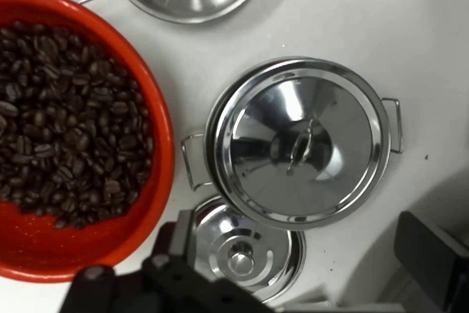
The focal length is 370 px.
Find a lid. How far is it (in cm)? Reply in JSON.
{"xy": [299, 123], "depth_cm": 20.2}
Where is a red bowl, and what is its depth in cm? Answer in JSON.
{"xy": [9, 242], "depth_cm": 23.6}
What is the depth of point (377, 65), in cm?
22.8
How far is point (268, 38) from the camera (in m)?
0.226
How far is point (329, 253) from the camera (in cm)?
26.3
